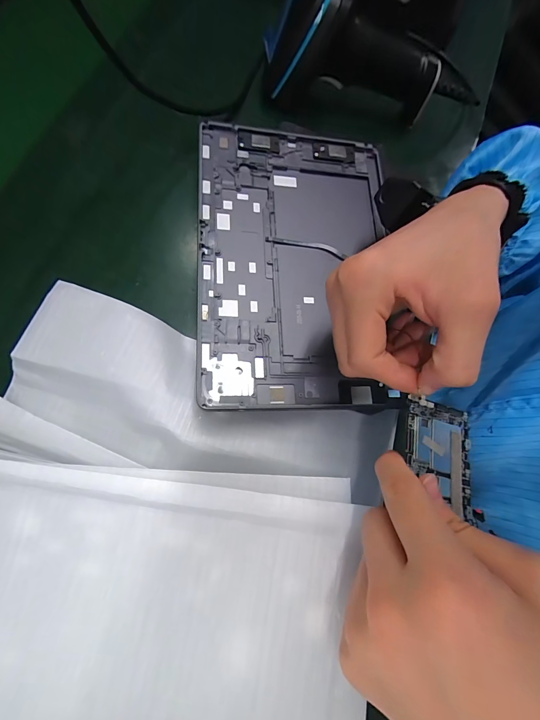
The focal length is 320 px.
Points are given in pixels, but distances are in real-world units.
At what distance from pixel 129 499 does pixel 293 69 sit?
0.40 meters

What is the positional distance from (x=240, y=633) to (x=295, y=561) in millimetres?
48

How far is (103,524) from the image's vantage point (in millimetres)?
166

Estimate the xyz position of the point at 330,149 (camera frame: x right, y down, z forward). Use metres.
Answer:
(0.057, -0.193, 0.323)

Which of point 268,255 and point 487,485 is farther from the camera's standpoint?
point 268,255

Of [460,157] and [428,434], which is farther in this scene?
[460,157]

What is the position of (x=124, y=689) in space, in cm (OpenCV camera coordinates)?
(-7.5, 17.0, 14.7)

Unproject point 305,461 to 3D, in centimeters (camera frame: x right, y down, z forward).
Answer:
(2.6, 7.9, 23.6)

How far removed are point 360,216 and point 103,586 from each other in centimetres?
33.6

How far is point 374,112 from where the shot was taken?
14.91 inches

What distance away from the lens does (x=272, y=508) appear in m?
0.18

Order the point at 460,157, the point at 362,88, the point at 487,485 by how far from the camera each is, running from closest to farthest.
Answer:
1. the point at 487,485
2. the point at 362,88
3. the point at 460,157

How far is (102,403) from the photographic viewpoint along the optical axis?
0.22 metres

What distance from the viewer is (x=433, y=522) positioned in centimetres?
12.8

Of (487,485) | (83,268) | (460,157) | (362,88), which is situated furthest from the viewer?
(460,157)

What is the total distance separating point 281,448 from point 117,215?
0.797 ft

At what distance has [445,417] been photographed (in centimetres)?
18.7

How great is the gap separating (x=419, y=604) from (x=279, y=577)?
91mm

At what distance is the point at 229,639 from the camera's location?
0.526ft

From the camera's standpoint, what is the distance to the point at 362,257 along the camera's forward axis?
169 mm

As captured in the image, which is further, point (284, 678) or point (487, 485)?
point (487, 485)

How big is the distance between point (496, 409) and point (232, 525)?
176mm

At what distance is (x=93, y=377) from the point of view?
223 mm
